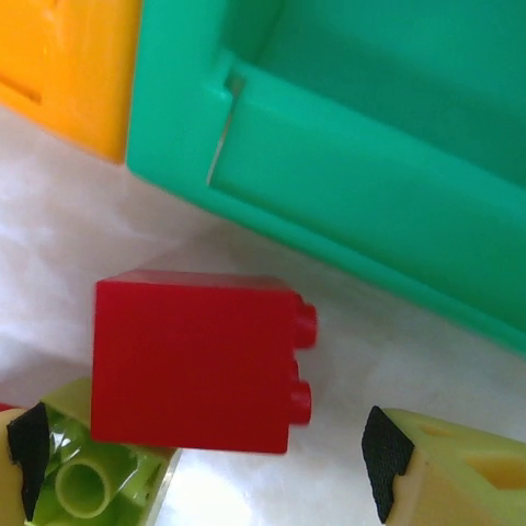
Which object is more distant from the gripper's fingertips, the light green brick seen at (86, 481) or the green bin seen at (344, 144)?
green bin
To bring the red brick seen at (192, 363) to the light green brick seen at (86, 481), is the motion to the right or to the left in the image?
left
Considering only vertical motion in the image, which direction moves the gripper away from the red brick seen at (192, 363)?
down
